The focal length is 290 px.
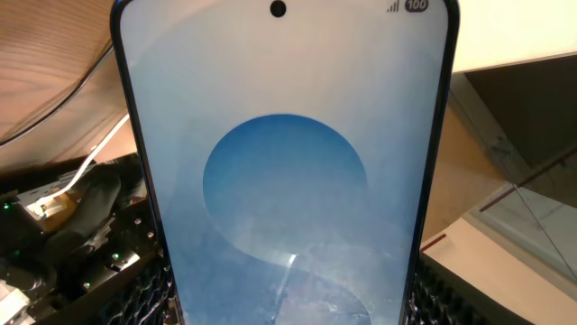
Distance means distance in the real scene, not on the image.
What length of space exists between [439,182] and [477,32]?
1.515 feet

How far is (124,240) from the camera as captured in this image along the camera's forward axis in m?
0.37

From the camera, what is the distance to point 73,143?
0.47 metres

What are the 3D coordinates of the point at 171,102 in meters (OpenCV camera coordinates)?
(-0.030, -0.015, 0.073)

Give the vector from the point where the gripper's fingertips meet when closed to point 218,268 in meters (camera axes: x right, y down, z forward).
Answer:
(-0.021, -0.002, -0.006)

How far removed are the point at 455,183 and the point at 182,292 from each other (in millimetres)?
951

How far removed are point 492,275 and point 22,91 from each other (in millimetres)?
2324

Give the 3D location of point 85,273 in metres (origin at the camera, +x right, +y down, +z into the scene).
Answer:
(-0.275, 0.149, 0.388)

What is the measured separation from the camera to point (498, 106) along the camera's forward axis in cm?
80.0

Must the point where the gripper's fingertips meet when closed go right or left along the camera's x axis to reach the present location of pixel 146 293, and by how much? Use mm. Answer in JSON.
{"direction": "left", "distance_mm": 38}

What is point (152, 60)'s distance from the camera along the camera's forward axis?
6.9 cm

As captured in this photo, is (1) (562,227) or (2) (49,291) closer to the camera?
(2) (49,291)

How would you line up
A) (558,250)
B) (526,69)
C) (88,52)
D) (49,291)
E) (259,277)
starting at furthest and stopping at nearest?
(558,250)
(526,69)
(49,291)
(88,52)
(259,277)

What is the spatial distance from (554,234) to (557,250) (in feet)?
0.28

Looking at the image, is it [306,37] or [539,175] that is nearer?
[306,37]

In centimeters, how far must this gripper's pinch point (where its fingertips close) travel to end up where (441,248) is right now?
304.5

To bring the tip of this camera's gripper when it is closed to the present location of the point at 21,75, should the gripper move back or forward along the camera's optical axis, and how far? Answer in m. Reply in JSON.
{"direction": "forward", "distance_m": 0.163}

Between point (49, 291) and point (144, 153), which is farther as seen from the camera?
point (49, 291)

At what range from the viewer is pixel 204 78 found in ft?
0.23

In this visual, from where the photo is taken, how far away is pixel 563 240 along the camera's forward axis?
139.2 centimetres

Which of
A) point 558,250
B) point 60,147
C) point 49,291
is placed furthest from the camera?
point 558,250

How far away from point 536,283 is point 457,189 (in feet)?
3.41

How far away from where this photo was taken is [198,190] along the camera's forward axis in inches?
3.16

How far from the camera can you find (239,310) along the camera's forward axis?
0.09m

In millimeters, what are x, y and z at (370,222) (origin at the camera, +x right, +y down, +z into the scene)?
(23, 17, 82)

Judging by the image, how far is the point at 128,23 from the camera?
6.7cm
